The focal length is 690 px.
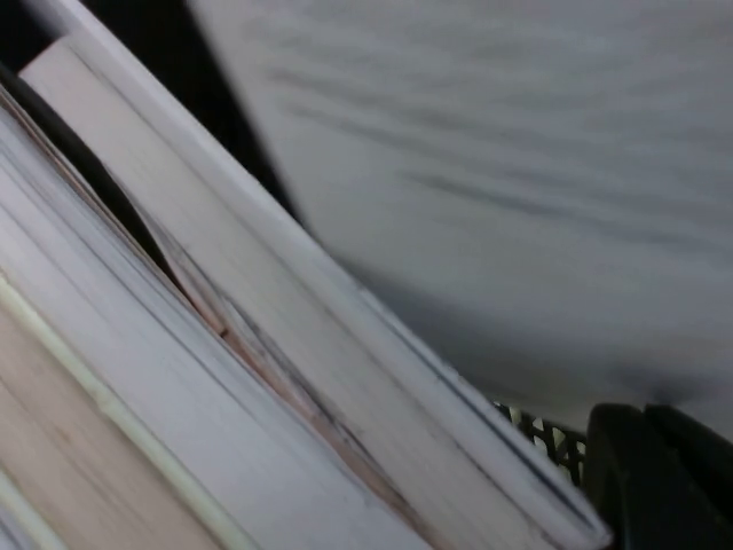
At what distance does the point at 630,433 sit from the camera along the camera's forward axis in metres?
0.100

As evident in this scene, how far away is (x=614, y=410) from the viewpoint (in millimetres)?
110

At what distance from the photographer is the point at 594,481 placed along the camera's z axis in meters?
0.106

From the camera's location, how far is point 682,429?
0.336 ft
